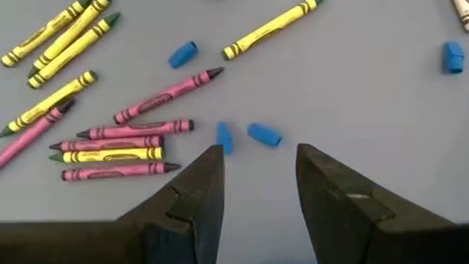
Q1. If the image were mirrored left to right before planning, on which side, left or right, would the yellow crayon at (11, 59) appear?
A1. right

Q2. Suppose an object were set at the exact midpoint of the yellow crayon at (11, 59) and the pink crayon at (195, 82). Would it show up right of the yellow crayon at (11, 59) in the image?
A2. yes

